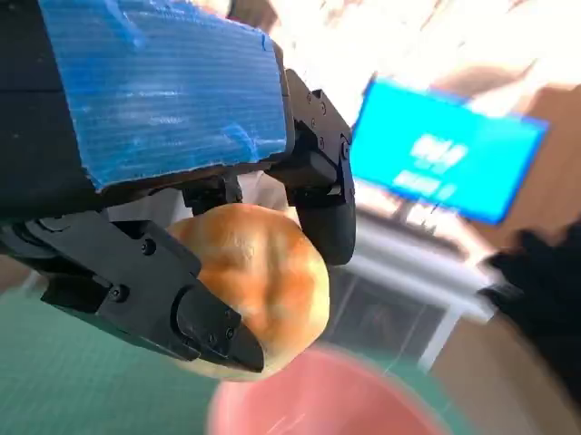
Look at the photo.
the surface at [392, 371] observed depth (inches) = 20.0
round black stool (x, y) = Not in this picture.
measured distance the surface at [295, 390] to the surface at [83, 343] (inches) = 8.7
